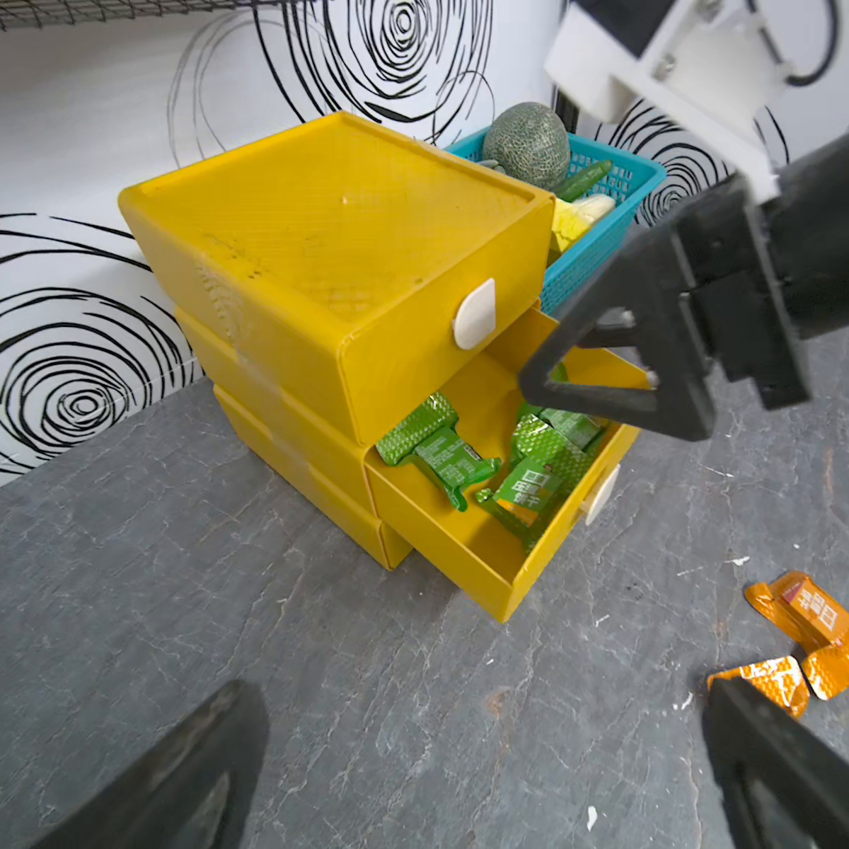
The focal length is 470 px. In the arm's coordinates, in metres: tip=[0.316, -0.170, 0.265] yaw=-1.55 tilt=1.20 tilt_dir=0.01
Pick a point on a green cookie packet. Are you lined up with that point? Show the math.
Green cookie packet: at (446, 458)
Spot straight below the gripper: (463, 819)
Gap right in the picture ≈ -0.018 m
Gap up in the picture ≈ 0.180 m
Picture right, in the arm's axes = (cos(yaw), sin(yaw)) = (cos(-1.55), sin(-1.55)) = (0.021, -1.000)
Picture up, in the arm's axes = (-sin(yaw), cos(yaw)) = (1.000, 0.021)
Move = gap right * picture right + gap up * picture up = -0.018 * (0.021, -1.000) + 0.180 * (1.000, 0.021) = (0.180, 0.022) m
Goal = tip + move = (0.316, -0.170) + (0.180, 0.022) = (0.496, -0.148) m
Distance to move = sqrt(0.180^2 + 0.022^2) = 0.181 m
Lined up (within 0.02 m)? 0.181 >= 0.02, so no
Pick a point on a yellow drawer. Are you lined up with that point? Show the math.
Yellow drawer: at (324, 240)
Spot straight below the gripper: (463, 819)
Gap right in the picture ≈ -0.090 m
Gap up in the picture ≈ 0.232 m
Picture right, in the arm's axes = (cos(yaw), sin(yaw)) = (cos(-1.55), sin(-1.55)) = (0.021, -1.000)
Picture up, in the arm's axes = (-sin(yaw), cos(yaw)) = (1.000, 0.021)
Move = gap right * picture right + gap up * picture up = -0.090 * (0.021, -1.000) + 0.232 * (1.000, 0.021) = (0.230, 0.095) m
Goal = tip + move = (0.316, -0.170) + (0.230, 0.095) = (0.546, -0.075) m
Distance to move = sqrt(0.230^2 + 0.095^2) = 0.249 m
Lined up (within 0.02 m)? 0.249 >= 0.02, so no
